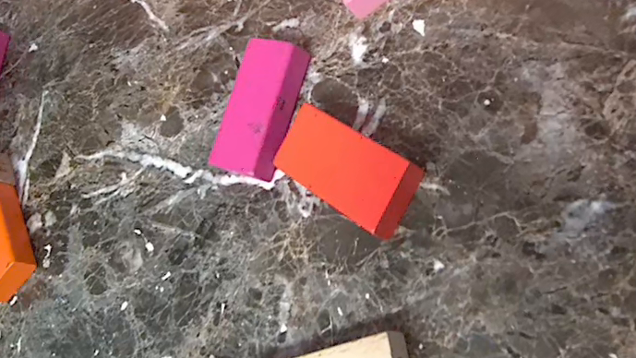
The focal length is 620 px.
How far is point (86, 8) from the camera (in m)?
0.404
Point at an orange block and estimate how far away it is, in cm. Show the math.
Location: (330, 161)
Opposite edges: (328, 203), (365, 138)
Size in pixels = √((365 - 328)² + (203 - 138)²) = 75 px
Actual size ≈ 2.9 cm
Distance = focal length × actual size / size in pixels = 620 × 2.9 / 75 = 24.0 cm
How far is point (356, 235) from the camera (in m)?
0.256
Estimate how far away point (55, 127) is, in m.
0.383
